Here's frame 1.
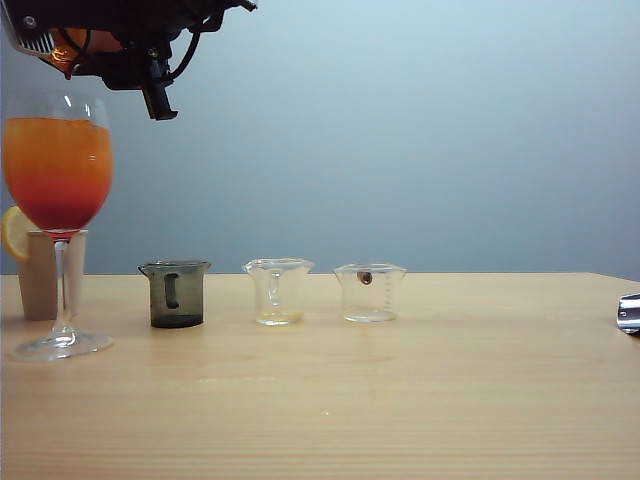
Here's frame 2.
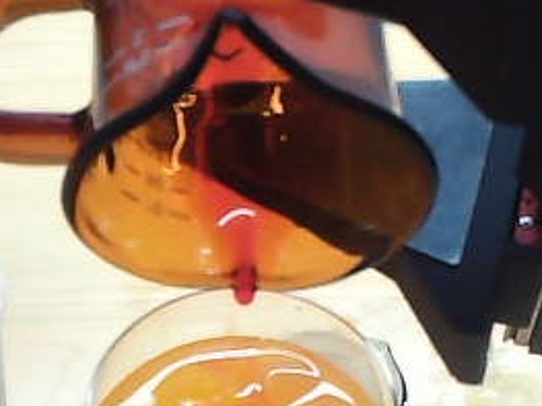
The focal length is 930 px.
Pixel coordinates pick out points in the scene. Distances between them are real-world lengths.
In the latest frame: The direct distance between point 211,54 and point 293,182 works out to three centimetres.
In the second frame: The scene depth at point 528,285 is seventeen centimetres.
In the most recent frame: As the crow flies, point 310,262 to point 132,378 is six centimetres.
